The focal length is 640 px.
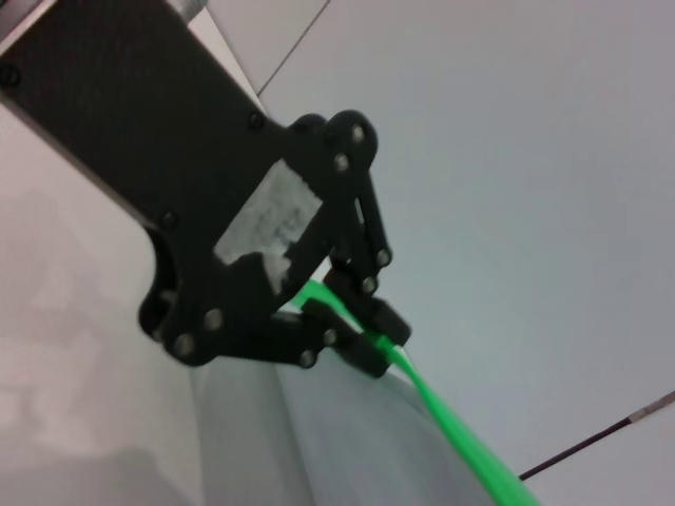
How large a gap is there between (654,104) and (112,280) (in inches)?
12.86

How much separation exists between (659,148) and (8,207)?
36.3 cm

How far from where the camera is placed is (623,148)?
15.44 inches

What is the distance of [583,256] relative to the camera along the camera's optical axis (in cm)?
40.7

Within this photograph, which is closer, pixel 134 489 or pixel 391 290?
pixel 134 489

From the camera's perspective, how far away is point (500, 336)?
17.50 inches

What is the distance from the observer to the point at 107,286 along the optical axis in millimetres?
342

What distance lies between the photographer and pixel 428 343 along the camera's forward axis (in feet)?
1.581

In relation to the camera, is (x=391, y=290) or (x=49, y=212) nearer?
(x=49, y=212)

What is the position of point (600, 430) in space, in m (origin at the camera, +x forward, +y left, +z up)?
(0.401, -0.159, -0.110)

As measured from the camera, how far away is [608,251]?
1.306 feet

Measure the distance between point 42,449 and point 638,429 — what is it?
1.068ft

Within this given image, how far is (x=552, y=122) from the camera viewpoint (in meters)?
0.421

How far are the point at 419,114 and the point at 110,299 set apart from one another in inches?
10.58

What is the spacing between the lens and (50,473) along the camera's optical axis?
26.6 cm

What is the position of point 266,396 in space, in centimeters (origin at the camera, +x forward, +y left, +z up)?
(36.5, 4.5, -8.1)

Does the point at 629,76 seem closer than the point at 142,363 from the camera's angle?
No

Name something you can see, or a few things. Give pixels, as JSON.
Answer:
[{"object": "green strip", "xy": [454, 427]}]
